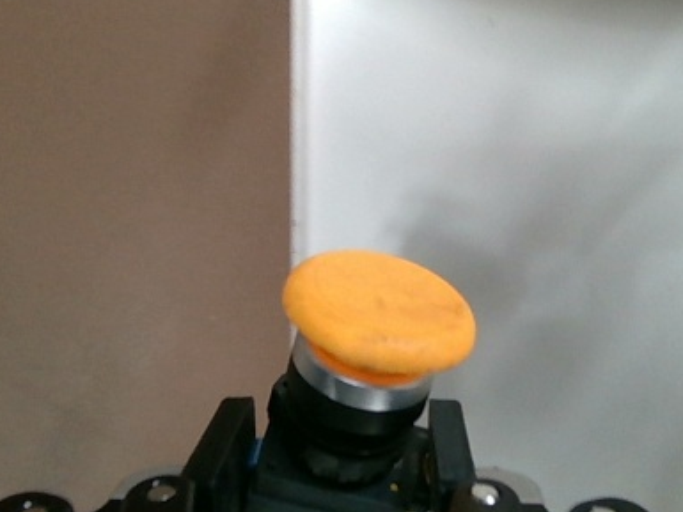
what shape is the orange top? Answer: It's a rounded disc, a bit like a mushroom cap.
What's the distance from my viewpoint to point (107, 41)? Answer: 41.8 cm.
Please report the distance between the lens and point (641, 284). Answer: 19.7 cm.
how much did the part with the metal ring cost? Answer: Can't tell from a photo.
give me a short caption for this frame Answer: A black gripper at the edge of a white surface, with a round orange-topped object between its jaws.
Of point (471, 380) and point (15, 383), which one is farther from the camera? Answer: Point (15, 383).
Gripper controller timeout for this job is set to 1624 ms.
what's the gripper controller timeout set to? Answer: The timeout is set to 1624 ms.
From where the camera stands, is point (265, 22) or the point at pixel (371, 328) closer? Answer: The point at pixel (371, 328).
